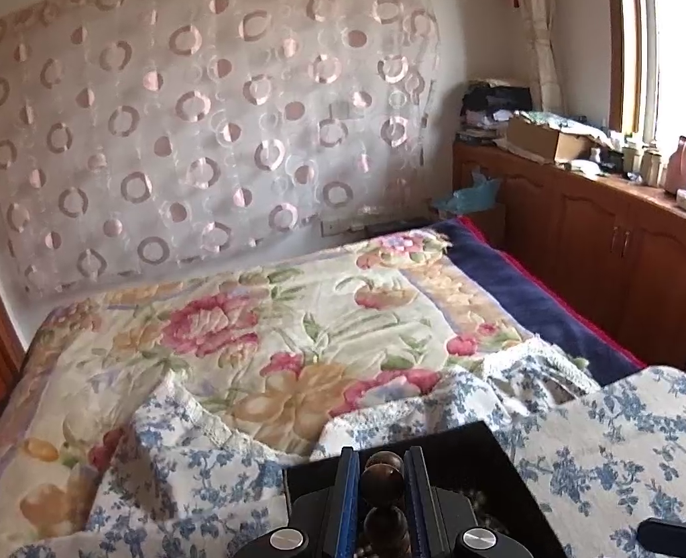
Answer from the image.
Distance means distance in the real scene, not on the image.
straight-line distance the spot at pixel x=105, y=458 to the spot at pixel x=348, y=82:
1.81 meters
the spot at pixel x=386, y=395 camera range:
0.72 meters
the spot at pixel x=483, y=289 ↔ the spot at pixel x=158, y=83 distance:
1.61 meters
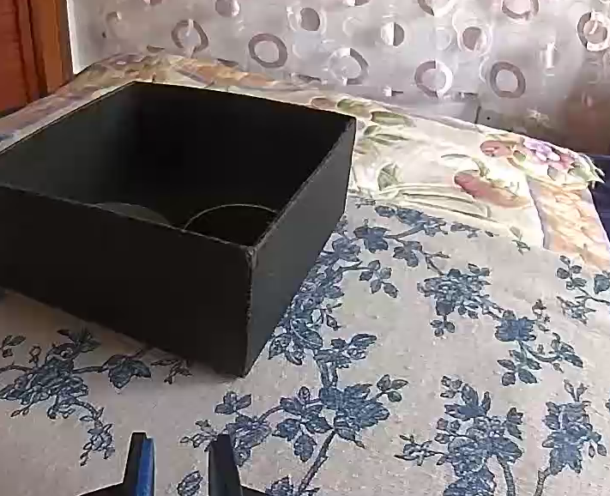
straight-line distance the spot at pixel x=441, y=208 to the spot at pixel x=230, y=39:
1.45 meters
the spot at pixel x=232, y=495 camera range:
0.09 meters
the spot at pixel x=437, y=228 ↔ the spot at pixel x=117, y=283 distance:
0.18 meters
